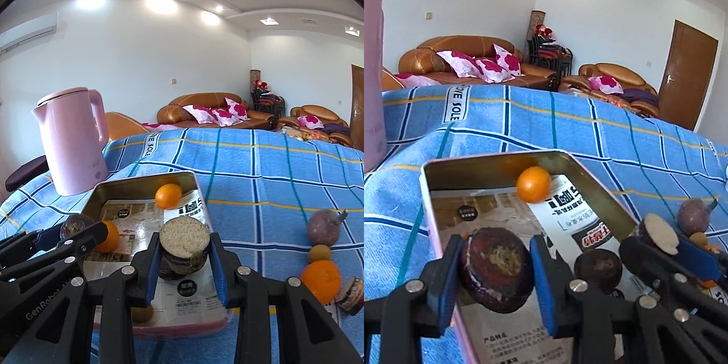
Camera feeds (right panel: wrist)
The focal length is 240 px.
Question: whether the surface at (419, 165) is farther from the viewer than the pink tin tray at pixel (426, 196)
(A) Yes
(B) No
Answer: (A) Yes

Question: Distance of the dark fruit at pixel (598, 267) from the lens?
(A) 1.4 inches
(B) 3.0 inches
(C) 6.5 inches
Answer: (C) 6.5 inches

Question: Which is at a greater distance from the camera, the orange at pixel (533, 185) or the surface at (367, 263)?
(A) the orange at pixel (533, 185)
(B) the surface at (367, 263)
Answer: (A) the orange at pixel (533, 185)

Question: Which is farther out, the surface at (480, 209) or the surface at (653, 232)?
(A) the surface at (480, 209)
(B) the surface at (653, 232)
Answer: (A) the surface at (480, 209)

Question: Guess how far the surface at (376, 226) is from the lens.
(A) 3.1 inches
(B) 6.1 inches
(C) 1.5 inches
Answer: (B) 6.1 inches

Question: How far does the surface at (447, 362) lie from the point of view of this shot?
(A) 7.9 inches
(B) 3.9 inches
Answer: (B) 3.9 inches

